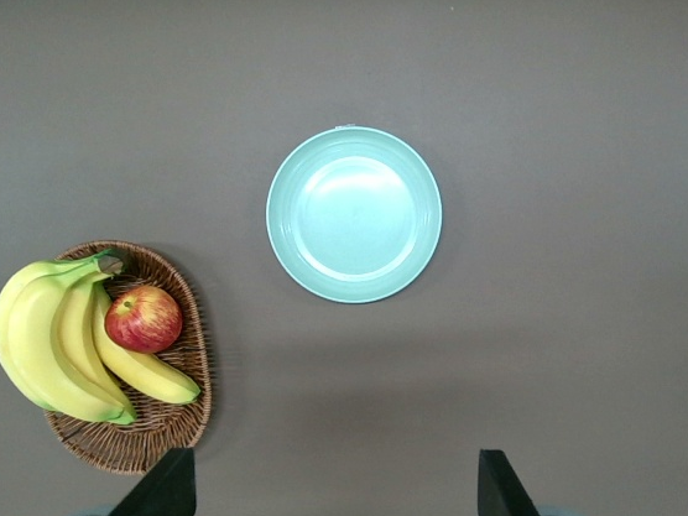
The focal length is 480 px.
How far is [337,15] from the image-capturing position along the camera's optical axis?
21.86 inches

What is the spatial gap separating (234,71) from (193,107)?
0.208 feet

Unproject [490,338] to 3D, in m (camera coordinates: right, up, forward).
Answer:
(0.175, -0.096, 0.560)

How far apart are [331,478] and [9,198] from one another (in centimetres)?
51.9

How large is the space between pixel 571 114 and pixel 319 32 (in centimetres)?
30.2

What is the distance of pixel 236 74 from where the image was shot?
22.37 inches

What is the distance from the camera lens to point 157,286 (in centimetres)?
57.1

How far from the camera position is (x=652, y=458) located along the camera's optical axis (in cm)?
55.1

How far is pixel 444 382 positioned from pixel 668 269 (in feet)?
0.97

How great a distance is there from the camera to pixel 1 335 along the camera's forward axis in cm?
50.0

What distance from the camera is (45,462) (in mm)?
616

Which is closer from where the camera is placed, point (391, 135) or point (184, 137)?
point (391, 135)

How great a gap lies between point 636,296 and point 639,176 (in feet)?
0.46

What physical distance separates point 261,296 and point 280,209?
0.352 ft

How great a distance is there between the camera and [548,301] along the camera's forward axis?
0.55m

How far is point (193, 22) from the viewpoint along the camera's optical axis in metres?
0.57

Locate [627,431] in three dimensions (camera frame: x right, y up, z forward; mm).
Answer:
(344, -210, 552)

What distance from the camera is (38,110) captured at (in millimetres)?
590

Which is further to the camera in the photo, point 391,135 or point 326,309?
point 326,309

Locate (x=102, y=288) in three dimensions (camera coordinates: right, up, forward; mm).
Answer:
(-277, -36, 560)
